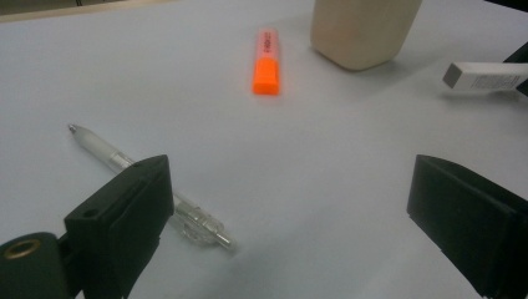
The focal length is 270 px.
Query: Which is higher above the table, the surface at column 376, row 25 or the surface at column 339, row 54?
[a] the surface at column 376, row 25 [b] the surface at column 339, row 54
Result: a
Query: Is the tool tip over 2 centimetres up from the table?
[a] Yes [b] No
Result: a
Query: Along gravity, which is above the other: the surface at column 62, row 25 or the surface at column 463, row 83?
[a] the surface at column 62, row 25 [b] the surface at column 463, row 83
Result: b
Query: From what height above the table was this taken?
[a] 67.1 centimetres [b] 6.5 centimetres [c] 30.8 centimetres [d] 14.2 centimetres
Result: d
